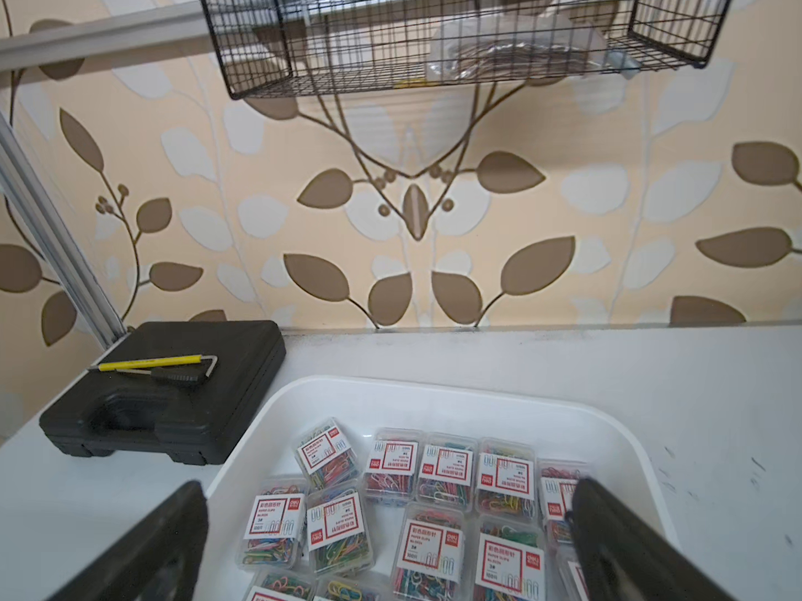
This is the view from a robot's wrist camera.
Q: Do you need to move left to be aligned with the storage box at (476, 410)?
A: No.
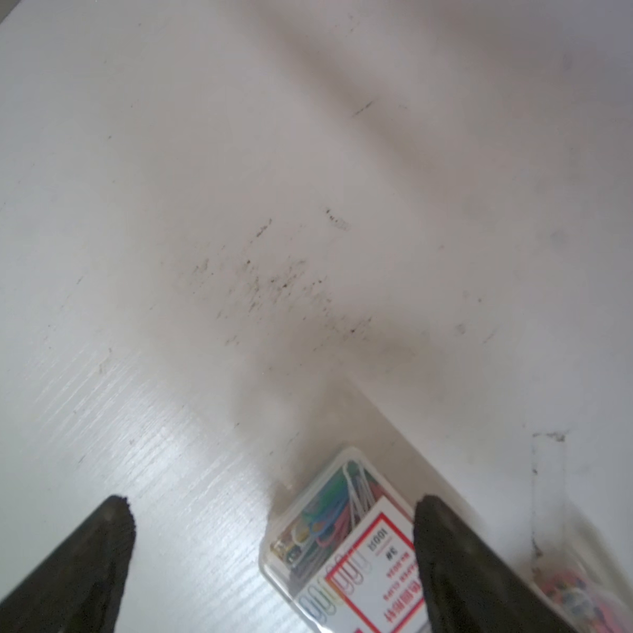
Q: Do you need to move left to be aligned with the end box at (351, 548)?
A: No.
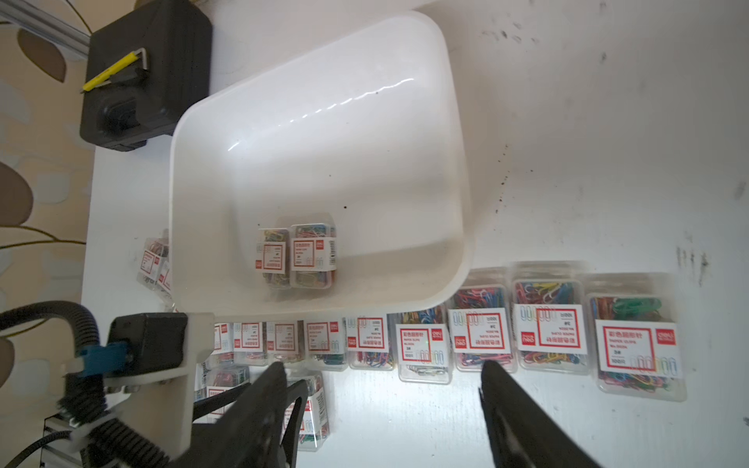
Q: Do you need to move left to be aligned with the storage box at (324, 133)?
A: Yes.
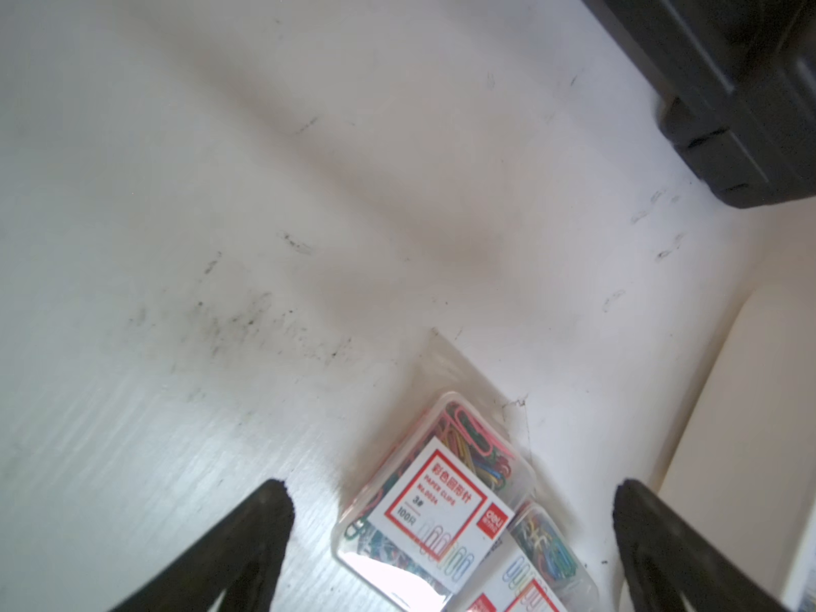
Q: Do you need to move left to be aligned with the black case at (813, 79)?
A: No.
